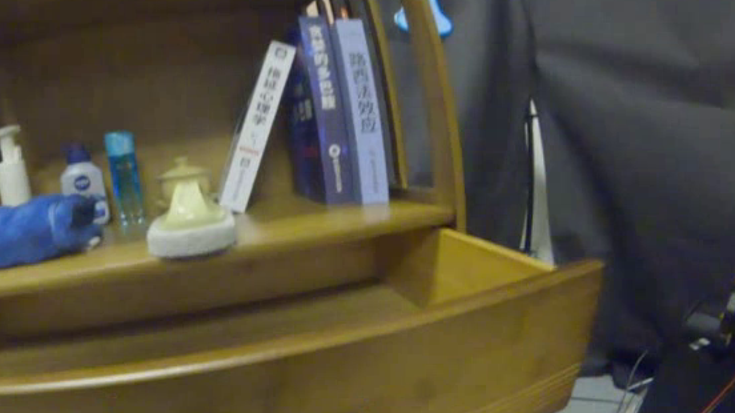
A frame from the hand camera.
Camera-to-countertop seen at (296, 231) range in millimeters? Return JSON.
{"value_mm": 378}
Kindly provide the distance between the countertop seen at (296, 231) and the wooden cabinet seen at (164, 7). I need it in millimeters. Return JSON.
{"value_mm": 485}
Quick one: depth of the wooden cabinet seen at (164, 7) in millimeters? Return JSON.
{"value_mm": 559}
